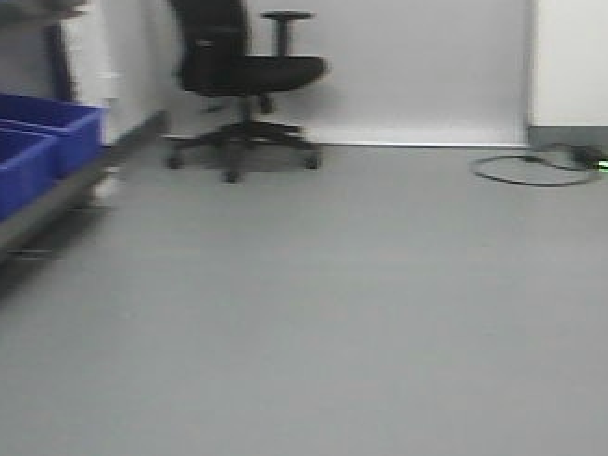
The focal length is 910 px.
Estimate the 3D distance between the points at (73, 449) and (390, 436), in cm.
64.1
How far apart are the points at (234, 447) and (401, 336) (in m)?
0.617
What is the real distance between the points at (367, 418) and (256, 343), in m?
0.413
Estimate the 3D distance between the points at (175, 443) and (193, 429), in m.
0.061
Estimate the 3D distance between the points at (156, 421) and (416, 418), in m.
0.546
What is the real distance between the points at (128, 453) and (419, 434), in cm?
57.6
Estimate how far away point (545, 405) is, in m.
1.895
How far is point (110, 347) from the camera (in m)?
2.241
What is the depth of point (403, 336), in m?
2.274
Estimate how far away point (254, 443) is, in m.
1.817
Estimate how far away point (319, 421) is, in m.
1.907
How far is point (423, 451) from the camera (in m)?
1.793
